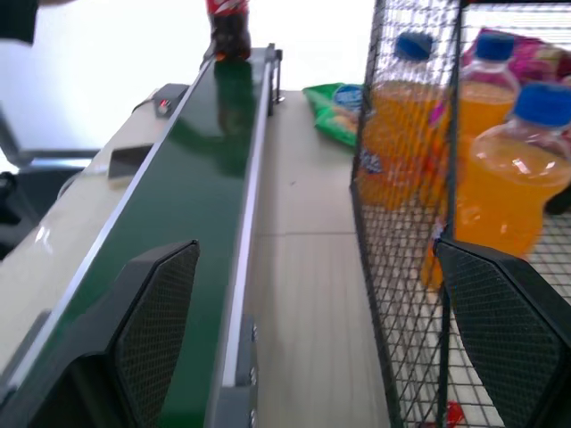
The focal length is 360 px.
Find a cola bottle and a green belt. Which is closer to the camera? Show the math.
Cola bottle: at (229, 31), depth ≈ 51.3 cm
Green belt: at (178, 205), depth ≈ 25.6 cm
Compare the depths: 25.6 < 51.3
Closer to the camera: green belt
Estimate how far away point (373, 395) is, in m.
0.223
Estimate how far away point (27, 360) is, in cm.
16.4
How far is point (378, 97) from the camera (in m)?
0.275
